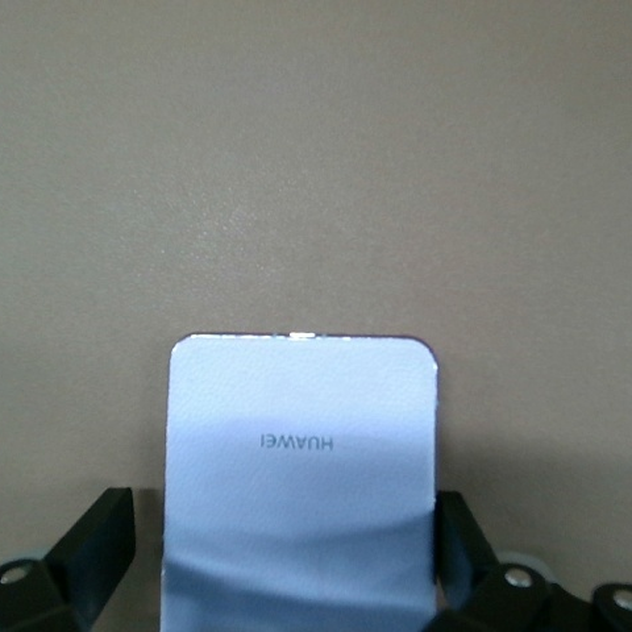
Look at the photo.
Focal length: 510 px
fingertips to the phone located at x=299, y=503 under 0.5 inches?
no

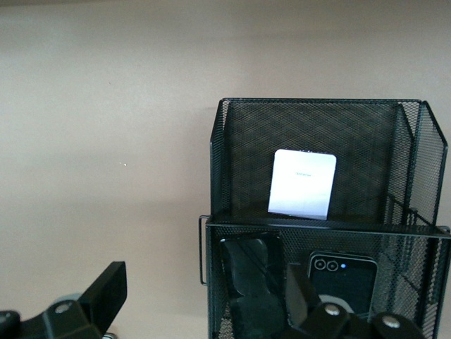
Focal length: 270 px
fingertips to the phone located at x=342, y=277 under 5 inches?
no

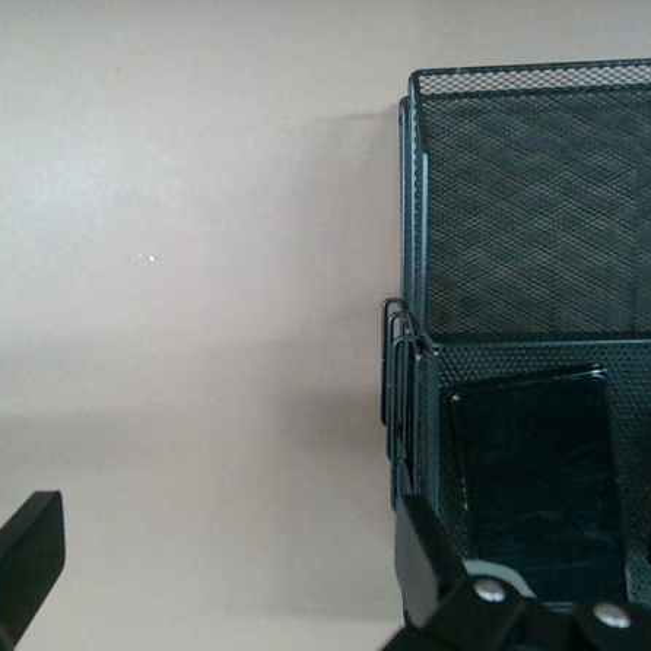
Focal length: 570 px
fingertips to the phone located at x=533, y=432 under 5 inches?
no

